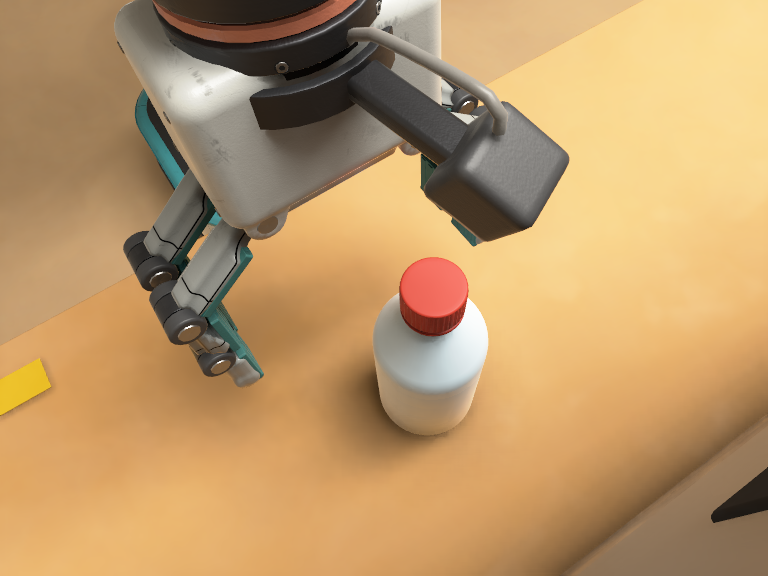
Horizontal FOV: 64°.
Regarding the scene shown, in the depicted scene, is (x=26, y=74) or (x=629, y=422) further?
(x=26, y=74)

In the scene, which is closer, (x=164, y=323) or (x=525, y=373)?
(x=164, y=323)

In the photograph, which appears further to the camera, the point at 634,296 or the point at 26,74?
the point at 26,74

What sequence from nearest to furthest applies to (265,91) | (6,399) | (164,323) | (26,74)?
1. (265,91)
2. (164,323)
3. (6,399)
4. (26,74)

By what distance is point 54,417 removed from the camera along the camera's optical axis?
1.223 ft

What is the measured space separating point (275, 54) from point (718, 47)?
1.531 ft

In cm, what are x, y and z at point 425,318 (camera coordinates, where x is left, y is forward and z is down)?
(-1.6, 24.3, 1.2)

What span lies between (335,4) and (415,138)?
0.038 meters

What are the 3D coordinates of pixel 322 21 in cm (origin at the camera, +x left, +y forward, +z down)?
(1.5, 15.1, -6.5)

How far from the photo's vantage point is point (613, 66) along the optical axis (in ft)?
1.589

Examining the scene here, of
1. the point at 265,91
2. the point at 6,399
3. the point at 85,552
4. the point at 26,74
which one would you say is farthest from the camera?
the point at 26,74

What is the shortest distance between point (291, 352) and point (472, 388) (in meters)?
0.129

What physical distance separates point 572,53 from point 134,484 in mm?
444

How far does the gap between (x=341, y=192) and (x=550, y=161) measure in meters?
0.303

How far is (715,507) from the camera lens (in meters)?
0.162

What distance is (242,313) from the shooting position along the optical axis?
15.73 inches

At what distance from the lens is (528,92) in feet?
1.560

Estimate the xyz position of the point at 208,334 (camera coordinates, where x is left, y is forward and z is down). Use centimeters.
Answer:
(6.8, 23.8, 1.8)

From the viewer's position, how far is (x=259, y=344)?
0.389m

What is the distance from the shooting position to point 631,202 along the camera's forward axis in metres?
0.427

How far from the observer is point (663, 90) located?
18.55 inches

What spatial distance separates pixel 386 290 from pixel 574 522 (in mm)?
176

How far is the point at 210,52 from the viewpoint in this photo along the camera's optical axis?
0.154m
